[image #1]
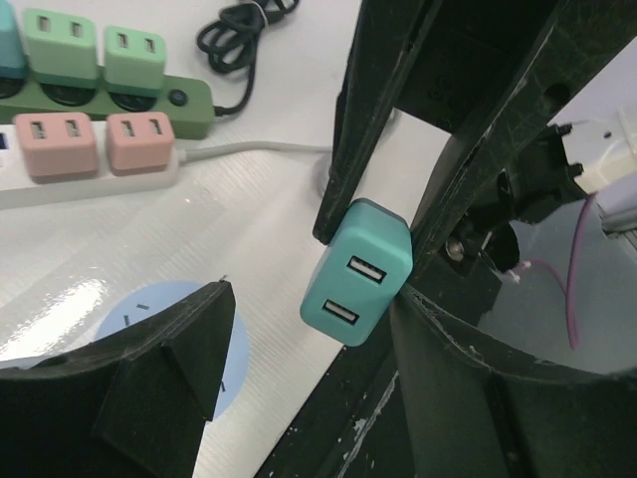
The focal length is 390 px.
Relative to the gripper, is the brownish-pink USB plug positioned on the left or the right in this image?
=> Left.
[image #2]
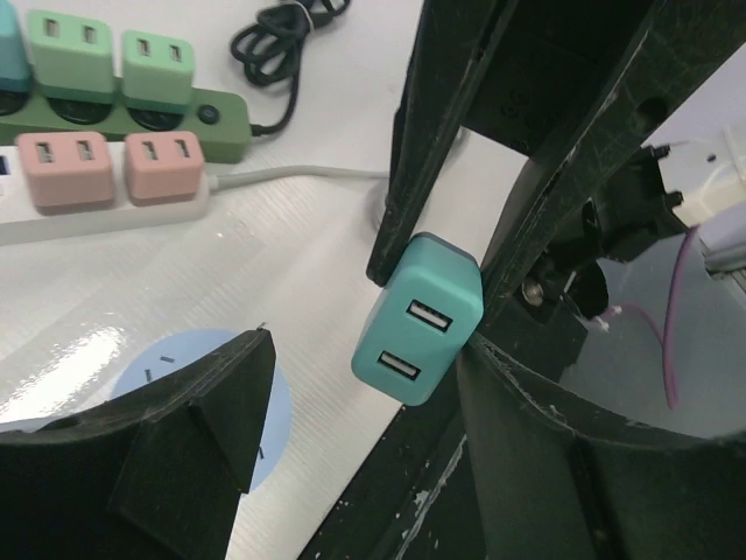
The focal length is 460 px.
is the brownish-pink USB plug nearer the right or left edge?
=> Left.
